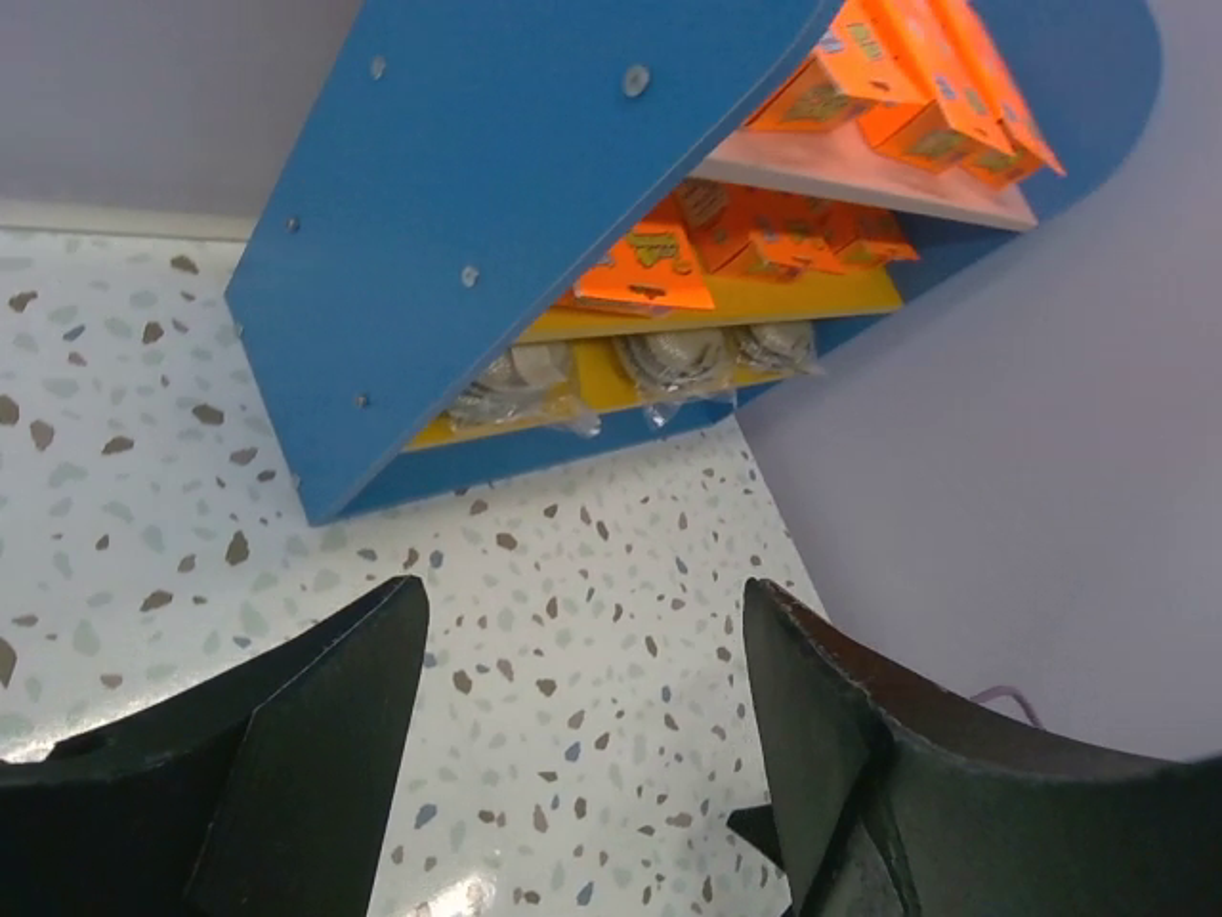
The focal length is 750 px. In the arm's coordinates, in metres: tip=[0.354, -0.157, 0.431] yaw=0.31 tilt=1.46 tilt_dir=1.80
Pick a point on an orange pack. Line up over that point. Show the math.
Orange pack: at (930, 134)
Where the gripper would land: (170, 827)
Error right in the picture ≈ 0.205 m
Error up in the picture ≈ 0.316 m
Picture right, in the arm's axes = (cos(yaw), sin(yaw)) = (cos(0.31), sin(0.31)) = (0.952, 0.305)
Picture up, in the arm's axes = (-sin(yaw), cos(yaw)) = (-0.305, 0.952)
Move = error right · picture right + error up · picture up = 0.205 · (0.952, 0.305) + 0.316 · (-0.305, 0.952) = (0.099, 0.363) m
Target = tip + move = (0.354, -0.157) + (0.099, 0.363) = (0.453, 0.206) m
Distance to move = √(0.099² + 0.363²) = 0.376 m
Lined up before the move (within 0.02 m)? 0.376 ≥ 0.02, so no
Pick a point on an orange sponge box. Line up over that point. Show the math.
Orange sponge box: at (850, 75)
Where the gripper would land: (170, 827)
Error right in the picture ≈ 0.095 m
Error up in the picture ≈ 0.233 m
Picture right, in the arm's axes = (cos(yaw), sin(yaw)) = (cos(0.31), sin(0.31)) = (0.952, 0.305)
Picture up, in the arm's axes = (-sin(yaw), cos(yaw)) = (-0.305, 0.952)
Move = error right · picture right + error up · picture up = 0.095 · (0.952, 0.305) + 0.233 · (-0.305, 0.952) = (0.019, 0.251) m
Target = tip + move = (0.354, -0.157) + (0.019, 0.251) = (0.373, 0.094) m
Distance to move = √(0.019² + 0.251²) = 0.252 m
Lined up before the move (within 0.02 m)? 0.252 ≥ 0.02, so no
